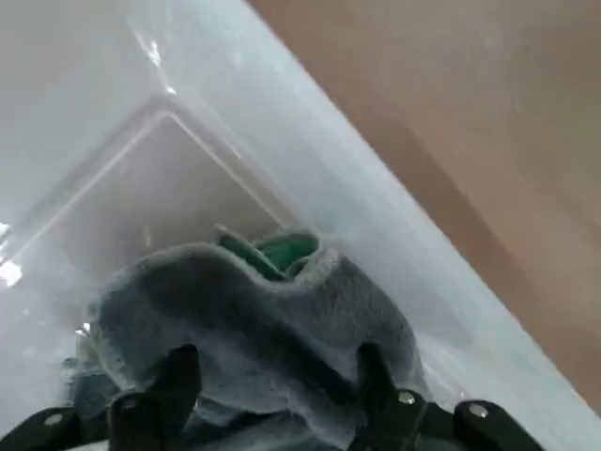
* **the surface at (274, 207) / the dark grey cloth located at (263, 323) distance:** 5.5cm
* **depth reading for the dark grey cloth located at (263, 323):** 13.5cm
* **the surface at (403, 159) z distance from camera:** 18.1cm
